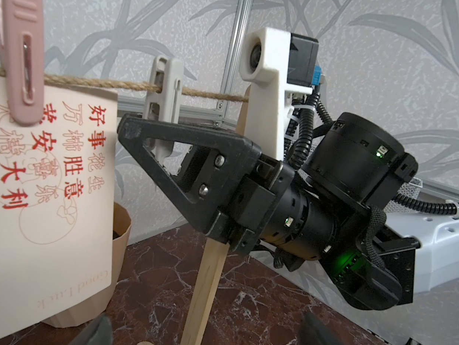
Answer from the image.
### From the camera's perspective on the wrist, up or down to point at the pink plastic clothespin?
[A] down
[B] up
[B]

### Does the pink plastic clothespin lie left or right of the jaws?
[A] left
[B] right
[A]

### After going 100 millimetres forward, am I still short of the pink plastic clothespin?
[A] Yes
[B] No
[B]

